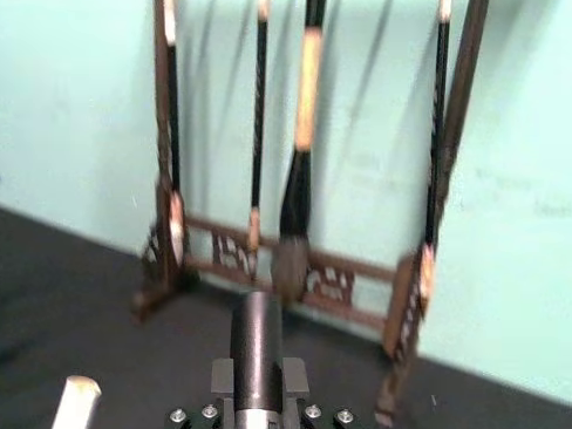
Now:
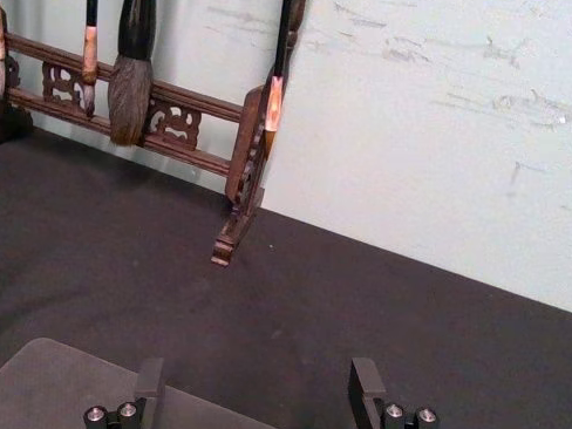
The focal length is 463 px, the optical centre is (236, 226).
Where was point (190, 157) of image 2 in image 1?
[346, 315]
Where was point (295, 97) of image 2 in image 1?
[445, 251]
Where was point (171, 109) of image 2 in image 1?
[326, 273]
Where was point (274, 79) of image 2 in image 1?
[425, 248]
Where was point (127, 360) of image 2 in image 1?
out of view
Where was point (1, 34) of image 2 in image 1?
[181, 219]
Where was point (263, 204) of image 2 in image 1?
[419, 353]
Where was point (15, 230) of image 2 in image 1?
[195, 387]
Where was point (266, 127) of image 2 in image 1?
[421, 293]
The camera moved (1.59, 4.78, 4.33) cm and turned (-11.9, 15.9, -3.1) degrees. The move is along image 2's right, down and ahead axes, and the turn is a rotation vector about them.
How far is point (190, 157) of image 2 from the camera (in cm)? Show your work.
In image 1: (346, 315)
Lens distortion: small
Without the rotation = (346, 315) rotated by (11.9, -15.9, 3.1) degrees = (212, 218)
Parallax in y = 218 − 157 = 61 px
Pixels from centre = 218 − 226 = -8 px
Depth = (focal length × move down − pixels from centre × move ahead) / parallax = (463 × 4.78 − (-8) × 4.33) / 61 = (2213.14 − (-34.64)) / 61 = 2247.78 / 61 = 36.8 cm
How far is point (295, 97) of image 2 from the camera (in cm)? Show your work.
In image 1: (445, 251)
Lens distortion: small
Without the rotation = (445, 251) rotated by (11.9, -15.9, 3.1) degrees = (306, 163)
Parallax in y = 163 − 97 = 66 px
Pixels from centre = 163 − 226 = -63 px
Depth = (focal length × move down − pixels from centre × move ahead) / parallax = (463 × 4.78 − (-63) × 4.33) / 66 = (2213.14 − (-272.79)) / 66 = 2485.93 / 66 = 37.7 cm
